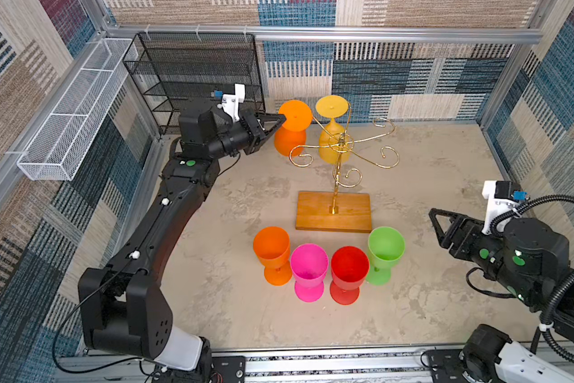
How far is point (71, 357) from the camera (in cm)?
81.3
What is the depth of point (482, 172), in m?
1.138
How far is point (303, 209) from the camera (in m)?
1.007
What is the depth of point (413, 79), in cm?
114.8
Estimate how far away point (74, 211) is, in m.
0.833
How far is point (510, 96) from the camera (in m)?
1.122
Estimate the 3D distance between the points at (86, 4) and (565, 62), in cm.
123.7
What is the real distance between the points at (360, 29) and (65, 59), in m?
0.764
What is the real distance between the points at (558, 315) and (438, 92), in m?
0.870
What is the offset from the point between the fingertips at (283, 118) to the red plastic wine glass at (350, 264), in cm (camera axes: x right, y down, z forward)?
14.9, 33.0, 3.1
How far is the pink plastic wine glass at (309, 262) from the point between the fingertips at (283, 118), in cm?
34.7
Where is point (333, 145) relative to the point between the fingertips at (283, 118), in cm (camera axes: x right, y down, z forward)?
11.0, 5.9, 0.4
